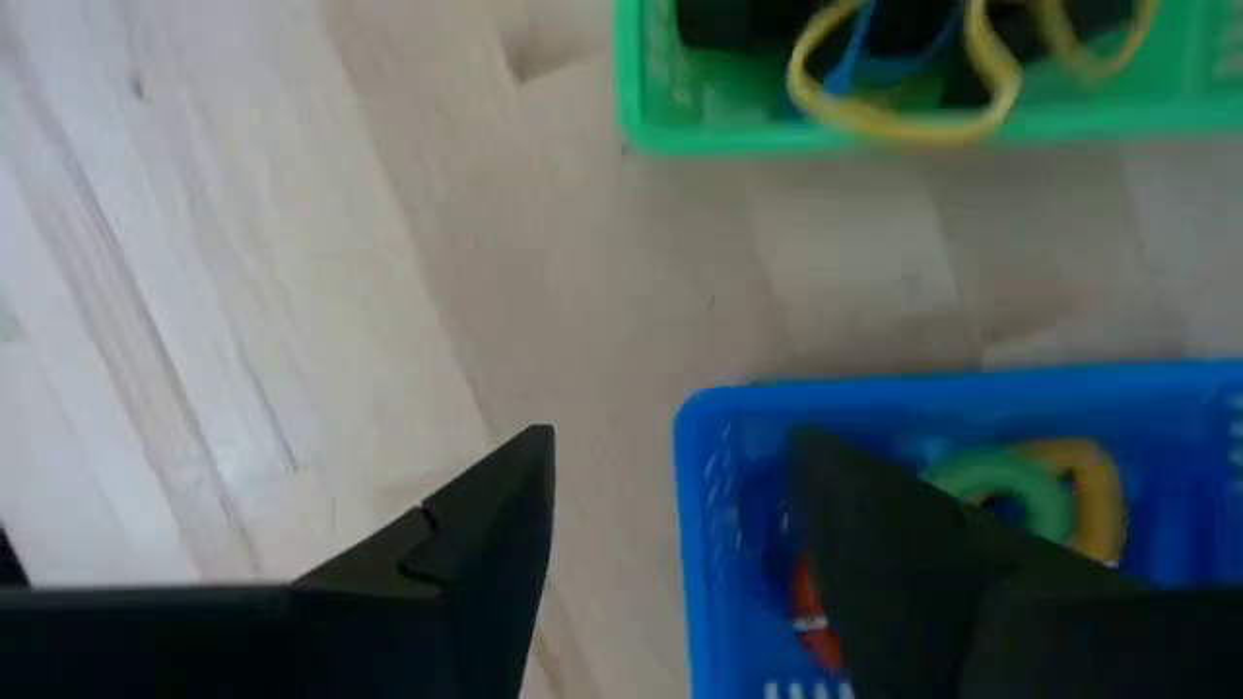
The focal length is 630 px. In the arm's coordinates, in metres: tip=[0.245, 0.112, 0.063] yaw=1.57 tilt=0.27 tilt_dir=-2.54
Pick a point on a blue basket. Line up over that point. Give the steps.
Blue basket: pixel (1158, 410)
Where the gripper would land: (696, 380)
Offset right in the picture ~ 0.117 m
Offset up in the picture ~ -0.003 m
Picture right, in the arm's axes = (cos(yaw), sin(yaw)) = (cos(1.57), sin(1.57)) = (0.001, 1.000)
Picture up, in the arm's axes = (-sin(yaw), cos(yaw)) = (-1.000, 0.001)
Move = offset right * picture right + offset up * picture up = 0.117 * (0.001, 1.000) + (-0.003) * (-1.000, 0.001) = (0.003, 0.117) m
Target = tip + move = (0.245, 0.112) + (0.003, 0.117) = (0.248, 0.229) m
Length of the move = sqrt(0.003**2 + 0.117**2) = 0.117 m
Lined up before moving (within 0.02 m)? 0.117 >= 0.02, so no
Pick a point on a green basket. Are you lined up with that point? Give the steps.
Green basket: pixel (702, 98)
Where the gripper would land: (696, 380)
Offset right in the picture ~ 0.000 m
Offset up in the picture ~ 0.076 m
Picture right, in the arm's axes = (cos(yaw), sin(yaw)) = (cos(1.57), sin(1.57)) = (0.001, 1.000)
Picture up, in the arm's axes = (-sin(yaw), cos(yaw)) = (-1.000, 0.001)
Move = offset right * picture right + offset up * picture up = 0.000 * (0.001, 1.000) + 0.076 * (-1.000, 0.001) = (-0.076, 0.000) m
Target = tip + move = (0.245, 0.112) + (-0.076, 0.000) = (0.169, 0.112) m
Length of the move = sqrt((-0.076)**2 + 0.000**2) = 0.076 m
Lined up (within 0.02 m)? 0.076 >= 0.02, so no
